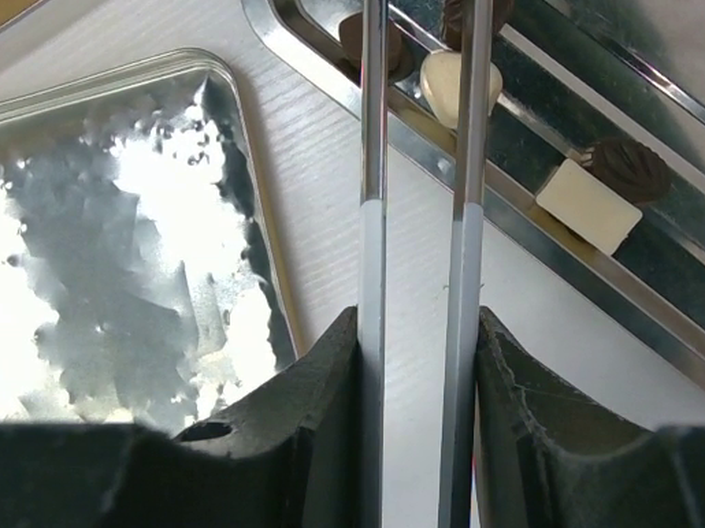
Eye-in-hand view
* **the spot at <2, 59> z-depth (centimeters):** 28.1
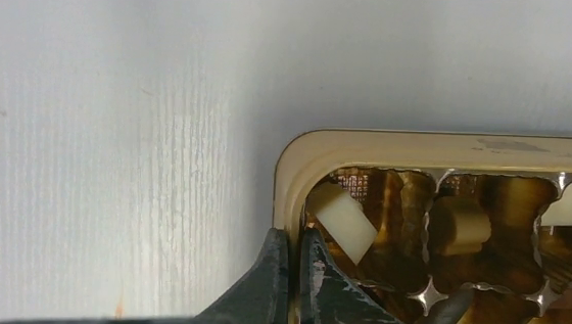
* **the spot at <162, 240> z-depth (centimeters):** 20.4
